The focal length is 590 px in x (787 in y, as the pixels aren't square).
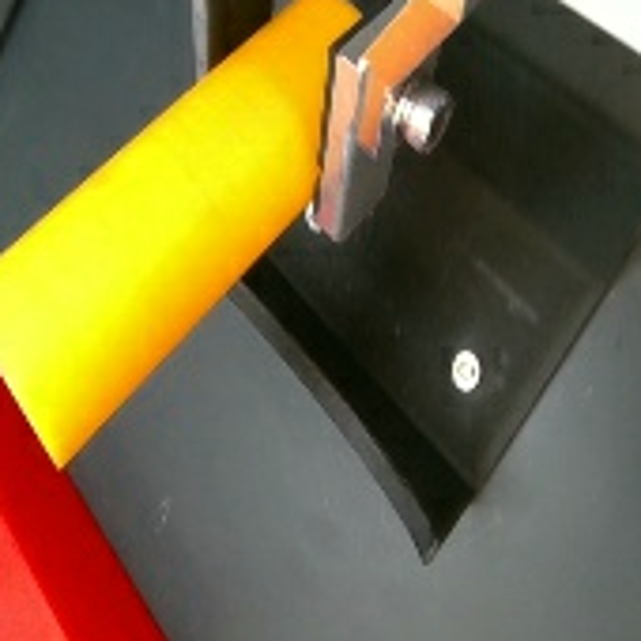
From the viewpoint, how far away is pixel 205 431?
0.907ft

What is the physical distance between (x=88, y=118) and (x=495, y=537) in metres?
0.254

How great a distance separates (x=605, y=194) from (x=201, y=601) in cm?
20.8

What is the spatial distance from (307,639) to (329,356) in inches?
3.85

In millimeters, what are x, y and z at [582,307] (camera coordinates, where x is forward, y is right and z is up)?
(215, 89, 4)

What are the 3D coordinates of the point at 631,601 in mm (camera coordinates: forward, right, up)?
(213, 102, -69)

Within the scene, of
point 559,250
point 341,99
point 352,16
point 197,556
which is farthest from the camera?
point 197,556

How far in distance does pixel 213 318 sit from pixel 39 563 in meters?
0.113

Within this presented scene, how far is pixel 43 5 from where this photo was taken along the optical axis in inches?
12.99

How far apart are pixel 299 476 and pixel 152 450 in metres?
0.079

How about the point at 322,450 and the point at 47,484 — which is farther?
the point at 47,484

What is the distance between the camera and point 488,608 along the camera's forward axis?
0.752ft

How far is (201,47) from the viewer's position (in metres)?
0.151

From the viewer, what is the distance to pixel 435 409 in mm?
231

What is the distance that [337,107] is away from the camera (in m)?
0.123

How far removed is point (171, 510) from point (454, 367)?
14.4cm

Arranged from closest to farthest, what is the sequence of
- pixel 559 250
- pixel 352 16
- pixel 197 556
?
pixel 352 16 → pixel 559 250 → pixel 197 556

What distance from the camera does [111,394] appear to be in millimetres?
121

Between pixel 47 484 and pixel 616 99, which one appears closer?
pixel 616 99

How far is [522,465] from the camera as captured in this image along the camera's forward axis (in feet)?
0.743

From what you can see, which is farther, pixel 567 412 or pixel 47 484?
pixel 47 484

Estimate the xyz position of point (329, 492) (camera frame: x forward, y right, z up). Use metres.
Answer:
(0.253, 0.003, -0.053)

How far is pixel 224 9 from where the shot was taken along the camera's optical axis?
14.5cm
